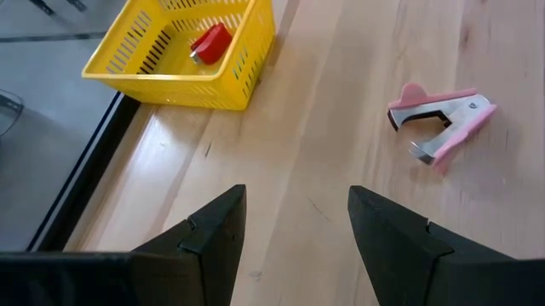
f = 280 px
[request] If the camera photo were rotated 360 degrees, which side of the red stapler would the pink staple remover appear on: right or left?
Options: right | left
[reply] right
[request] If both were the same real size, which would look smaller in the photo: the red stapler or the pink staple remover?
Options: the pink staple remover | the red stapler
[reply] the red stapler
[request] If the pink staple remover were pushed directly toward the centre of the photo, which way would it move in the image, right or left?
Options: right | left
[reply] left
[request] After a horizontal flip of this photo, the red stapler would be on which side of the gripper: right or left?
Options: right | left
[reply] right
